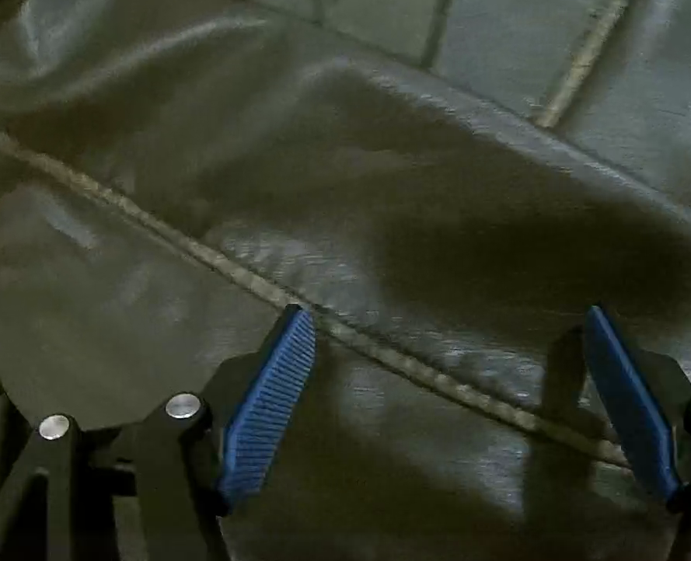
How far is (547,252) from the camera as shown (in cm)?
11.3

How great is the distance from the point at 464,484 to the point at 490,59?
12.0 cm

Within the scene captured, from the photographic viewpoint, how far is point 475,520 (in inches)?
4.48

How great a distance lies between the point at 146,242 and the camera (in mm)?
143

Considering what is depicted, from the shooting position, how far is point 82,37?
0.146 meters

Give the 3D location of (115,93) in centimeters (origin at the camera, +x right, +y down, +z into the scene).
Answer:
(-8.1, -5.8, 14.2)

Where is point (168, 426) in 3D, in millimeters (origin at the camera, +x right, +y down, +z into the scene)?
(-32, 26, 78)

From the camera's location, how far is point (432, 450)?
0.118 metres

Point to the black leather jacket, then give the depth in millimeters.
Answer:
(447, 112), 116 millimeters

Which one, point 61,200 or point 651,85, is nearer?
point 651,85

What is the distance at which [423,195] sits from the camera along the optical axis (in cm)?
12.0

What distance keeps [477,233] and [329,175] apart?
4.2 centimetres

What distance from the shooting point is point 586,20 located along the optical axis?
120mm

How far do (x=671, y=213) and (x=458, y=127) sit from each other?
0.200 ft

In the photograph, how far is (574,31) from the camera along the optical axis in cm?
12.1

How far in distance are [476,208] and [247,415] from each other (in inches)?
2.91
